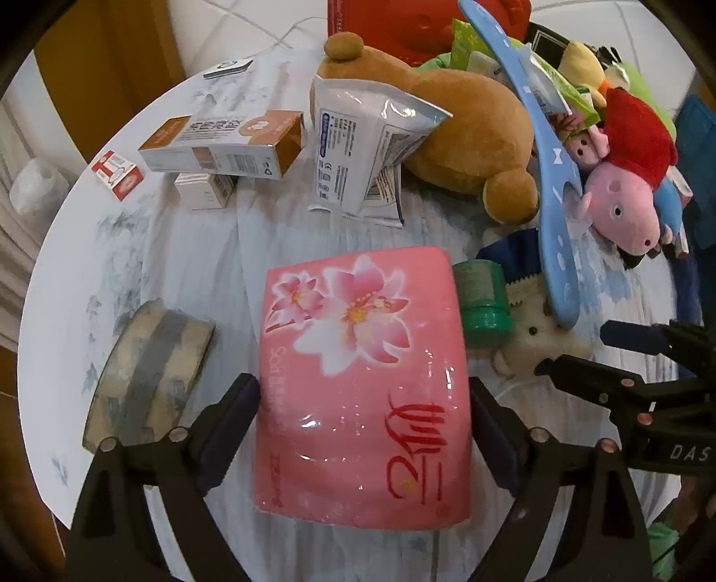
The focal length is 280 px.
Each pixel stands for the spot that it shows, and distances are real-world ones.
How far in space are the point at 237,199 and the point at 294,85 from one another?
24.5 centimetres

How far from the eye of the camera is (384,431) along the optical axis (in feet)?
0.28

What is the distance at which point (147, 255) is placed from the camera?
0.17 m

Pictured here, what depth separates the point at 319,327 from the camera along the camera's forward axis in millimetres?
106

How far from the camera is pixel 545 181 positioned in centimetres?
13.6

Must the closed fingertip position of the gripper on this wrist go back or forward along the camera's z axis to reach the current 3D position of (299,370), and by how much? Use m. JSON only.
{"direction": "back", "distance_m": 0.030}

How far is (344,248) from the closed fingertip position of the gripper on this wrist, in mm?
88

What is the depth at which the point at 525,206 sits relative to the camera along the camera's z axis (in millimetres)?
135

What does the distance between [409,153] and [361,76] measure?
6.5 centimetres

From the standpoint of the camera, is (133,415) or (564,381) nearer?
(133,415)

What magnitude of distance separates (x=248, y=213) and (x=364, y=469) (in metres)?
0.18

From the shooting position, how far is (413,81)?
0.13 m

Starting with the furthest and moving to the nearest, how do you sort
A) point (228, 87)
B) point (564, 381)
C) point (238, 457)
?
point (228, 87)
point (238, 457)
point (564, 381)

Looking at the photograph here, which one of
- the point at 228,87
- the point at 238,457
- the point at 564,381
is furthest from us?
the point at 228,87

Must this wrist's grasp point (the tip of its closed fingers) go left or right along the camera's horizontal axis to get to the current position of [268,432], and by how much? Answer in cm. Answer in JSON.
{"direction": "left", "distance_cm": 3.3}

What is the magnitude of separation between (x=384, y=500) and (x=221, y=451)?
0.06m

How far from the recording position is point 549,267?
0.11m

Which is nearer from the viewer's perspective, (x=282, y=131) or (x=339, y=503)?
(x=339, y=503)

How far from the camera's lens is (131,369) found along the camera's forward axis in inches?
3.55

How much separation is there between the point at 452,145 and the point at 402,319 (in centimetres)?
10.9

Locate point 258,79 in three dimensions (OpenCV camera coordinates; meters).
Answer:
(-0.155, -0.356, 0.309)

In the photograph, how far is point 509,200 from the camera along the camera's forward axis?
0.14m

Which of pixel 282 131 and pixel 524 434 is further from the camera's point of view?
pixel 282 131

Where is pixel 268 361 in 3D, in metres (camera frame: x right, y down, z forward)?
(-0.036, 0.024, 0.105)

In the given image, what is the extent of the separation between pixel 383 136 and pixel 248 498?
209 mm

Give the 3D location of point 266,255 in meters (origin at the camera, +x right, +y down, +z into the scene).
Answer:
(-0.061, -0.031, 0.176)

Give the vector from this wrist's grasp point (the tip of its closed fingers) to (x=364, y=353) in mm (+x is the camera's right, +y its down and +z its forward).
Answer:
(3, -16, -32)
